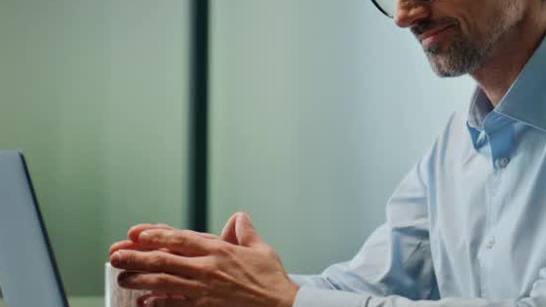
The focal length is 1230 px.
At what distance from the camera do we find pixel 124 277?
138cm

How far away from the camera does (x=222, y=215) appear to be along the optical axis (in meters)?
4.42

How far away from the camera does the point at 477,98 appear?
1.76m

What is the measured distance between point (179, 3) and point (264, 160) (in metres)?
0.64

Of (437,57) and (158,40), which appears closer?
(437,57)

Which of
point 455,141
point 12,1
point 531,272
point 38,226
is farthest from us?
point 12,1

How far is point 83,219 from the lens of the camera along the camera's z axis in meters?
4.26

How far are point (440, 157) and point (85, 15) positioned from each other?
8.58ft

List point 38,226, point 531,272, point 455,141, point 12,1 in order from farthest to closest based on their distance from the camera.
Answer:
point 12,1 > point 455,141 > point 531,272 > point 38,226

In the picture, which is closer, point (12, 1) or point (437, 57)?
point (437, 57)

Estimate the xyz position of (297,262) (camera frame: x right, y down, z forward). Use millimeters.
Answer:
(90, 392, 4434)

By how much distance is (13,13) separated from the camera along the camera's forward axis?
13.7 feet

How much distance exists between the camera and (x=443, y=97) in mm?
4588

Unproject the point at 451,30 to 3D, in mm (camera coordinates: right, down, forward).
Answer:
(248, -170, 1686)

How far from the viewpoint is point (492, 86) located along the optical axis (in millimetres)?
1742

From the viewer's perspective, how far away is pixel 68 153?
4.24 meters

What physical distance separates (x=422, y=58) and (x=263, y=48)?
602 millimetres

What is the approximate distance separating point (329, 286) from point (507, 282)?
0.92 ft

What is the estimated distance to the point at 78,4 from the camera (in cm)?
423

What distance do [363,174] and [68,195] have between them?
41.8 inches

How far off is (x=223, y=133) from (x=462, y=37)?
2.74m

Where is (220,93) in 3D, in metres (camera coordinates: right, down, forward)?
(-0.19, -0.22, 4.37)
